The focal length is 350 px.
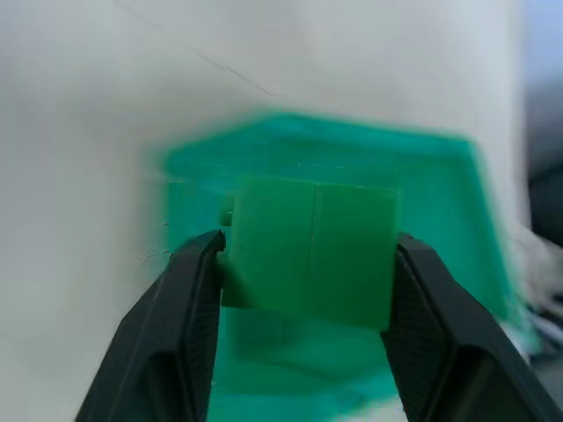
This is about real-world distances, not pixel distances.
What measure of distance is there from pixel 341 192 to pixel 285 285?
25 millimetres

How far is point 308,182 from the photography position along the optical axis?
8.2 centimetres

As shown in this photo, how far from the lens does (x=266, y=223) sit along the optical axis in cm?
8.2

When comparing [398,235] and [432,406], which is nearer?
[432,406]

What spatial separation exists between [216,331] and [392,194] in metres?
0.054

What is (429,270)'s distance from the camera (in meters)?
0.070

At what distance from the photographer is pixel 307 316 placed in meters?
0.079

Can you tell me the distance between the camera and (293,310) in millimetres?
80

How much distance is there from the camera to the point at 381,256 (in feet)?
0.255

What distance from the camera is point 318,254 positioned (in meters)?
0.079

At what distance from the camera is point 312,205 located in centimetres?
8.1

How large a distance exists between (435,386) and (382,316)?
0.017m

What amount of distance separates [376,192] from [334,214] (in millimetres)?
11

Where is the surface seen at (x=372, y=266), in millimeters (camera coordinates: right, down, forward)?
(21, 13, 78)

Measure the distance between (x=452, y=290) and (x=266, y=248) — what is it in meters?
0.040

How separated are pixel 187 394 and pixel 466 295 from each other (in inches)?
2.19

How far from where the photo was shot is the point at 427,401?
64 mm

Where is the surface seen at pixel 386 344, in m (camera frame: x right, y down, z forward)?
(0.026, 0.032, 0.083)

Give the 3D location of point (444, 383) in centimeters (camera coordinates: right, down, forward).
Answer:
(3.0, 3.1, 6.0)
